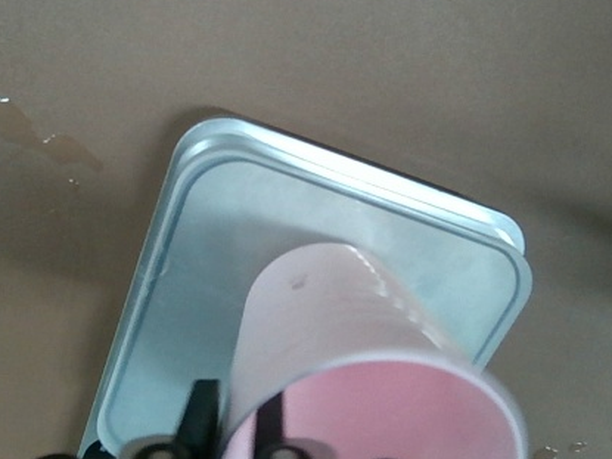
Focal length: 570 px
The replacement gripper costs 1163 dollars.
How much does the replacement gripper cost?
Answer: 1163 dollars
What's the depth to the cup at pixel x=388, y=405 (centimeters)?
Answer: Somewhere near 19.4cm.
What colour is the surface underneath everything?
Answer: brown
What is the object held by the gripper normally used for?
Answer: holding drinks
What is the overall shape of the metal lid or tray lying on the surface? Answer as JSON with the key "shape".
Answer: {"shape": "rounded rectangle"}
